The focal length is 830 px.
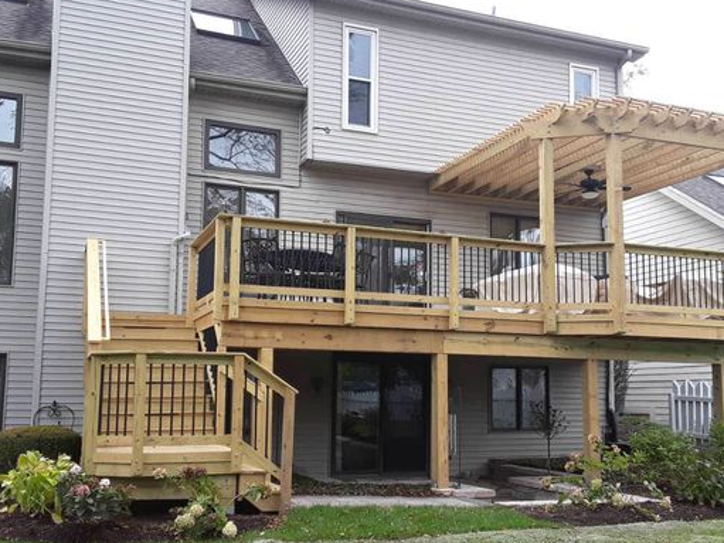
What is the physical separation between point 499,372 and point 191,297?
5405 millimetres

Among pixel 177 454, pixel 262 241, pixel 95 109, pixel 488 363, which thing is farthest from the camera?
pixel 488 363

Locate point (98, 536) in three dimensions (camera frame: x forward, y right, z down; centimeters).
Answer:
(640, -205, 207)

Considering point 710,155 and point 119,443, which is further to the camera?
point 710,155

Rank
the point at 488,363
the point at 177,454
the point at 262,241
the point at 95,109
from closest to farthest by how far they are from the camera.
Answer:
1. the point at 177,454
2. the point at 262,241
3. the point at 95,109
4. the point at 488,363

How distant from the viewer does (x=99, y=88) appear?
11.0 m

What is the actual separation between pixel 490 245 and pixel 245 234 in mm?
3036

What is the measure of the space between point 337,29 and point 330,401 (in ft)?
17.9

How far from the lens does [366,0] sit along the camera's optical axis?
40.2 feet

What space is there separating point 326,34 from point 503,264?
4.26 meters

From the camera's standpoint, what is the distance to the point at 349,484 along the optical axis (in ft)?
34.6

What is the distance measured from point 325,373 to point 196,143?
3747 millimetres

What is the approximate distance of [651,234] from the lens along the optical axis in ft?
60.4

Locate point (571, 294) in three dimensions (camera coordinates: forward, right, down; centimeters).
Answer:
(1030, 261, 28)

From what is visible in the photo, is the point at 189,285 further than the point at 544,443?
No

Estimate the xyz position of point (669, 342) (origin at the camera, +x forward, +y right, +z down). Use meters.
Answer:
(10.65, 3.95, 0.91)

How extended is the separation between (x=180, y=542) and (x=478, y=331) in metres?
4.75

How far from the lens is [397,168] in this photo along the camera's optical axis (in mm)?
12319

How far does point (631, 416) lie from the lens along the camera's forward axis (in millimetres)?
16558

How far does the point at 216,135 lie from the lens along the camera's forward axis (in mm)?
11944

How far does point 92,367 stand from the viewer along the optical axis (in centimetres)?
701

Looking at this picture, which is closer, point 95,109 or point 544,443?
point 95,109

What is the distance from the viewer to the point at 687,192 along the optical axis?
17229mm
